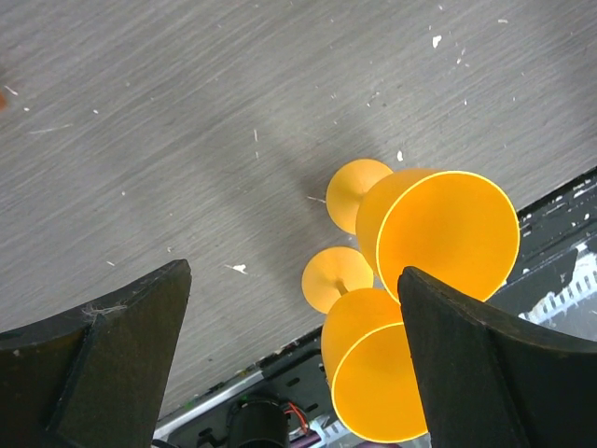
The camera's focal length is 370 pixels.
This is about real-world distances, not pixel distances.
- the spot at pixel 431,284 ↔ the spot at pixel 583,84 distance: 37.1 centimetres
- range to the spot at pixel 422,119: 34.6 centimetres
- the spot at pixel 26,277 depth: 34.1 centimetres
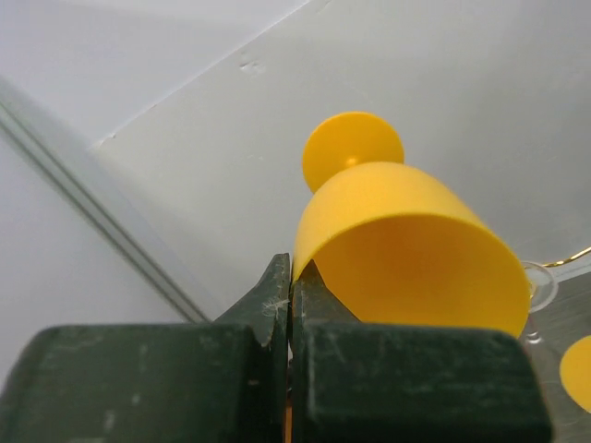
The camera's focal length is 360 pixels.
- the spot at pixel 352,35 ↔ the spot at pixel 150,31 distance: 27.4 centimetres
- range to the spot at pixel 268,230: 63.5 centimetres
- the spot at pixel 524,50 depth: 47.1 centimetres
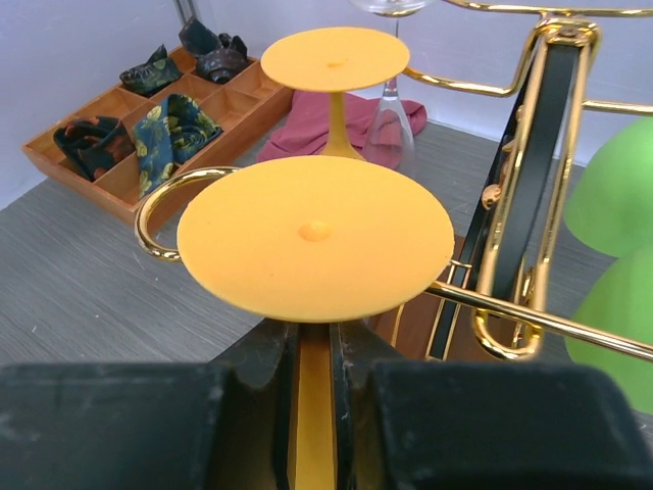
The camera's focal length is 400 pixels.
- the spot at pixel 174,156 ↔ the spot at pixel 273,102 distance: 17.4 centimetres
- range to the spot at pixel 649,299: 20.7 centimetres
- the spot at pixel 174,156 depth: 52.3 centimetres
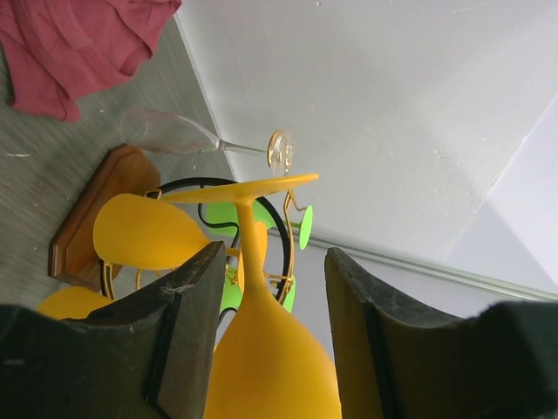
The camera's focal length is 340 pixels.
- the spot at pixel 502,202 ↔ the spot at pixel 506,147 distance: 15.7 centimetres
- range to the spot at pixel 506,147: 57.9 centimetres
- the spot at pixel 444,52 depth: 48.2 centimetres
